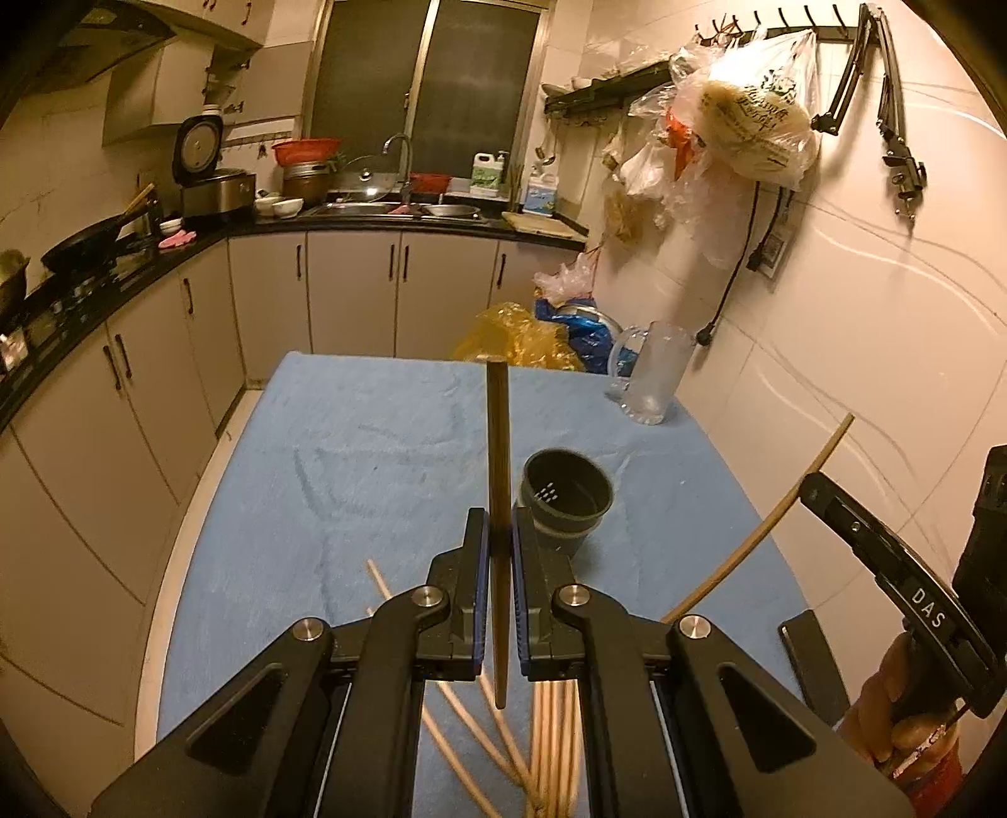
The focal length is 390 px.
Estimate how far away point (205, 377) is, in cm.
113.0
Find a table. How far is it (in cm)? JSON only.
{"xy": [352, 453], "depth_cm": 43.5}
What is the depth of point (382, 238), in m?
1.277
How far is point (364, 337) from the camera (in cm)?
152.6
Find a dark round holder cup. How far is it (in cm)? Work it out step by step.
Pixel: (566, 498)
Endpoints: (525, 464), (597, 525)
Apparent size = √((597 − 525)² + (525 − 464)²) = 94 px
Actual size ≈ 8.2 cm
Distance from the camera = focal length × actual size ÷ apparent size = 390 × 8.2 ÷ 94 = 34.0 cm
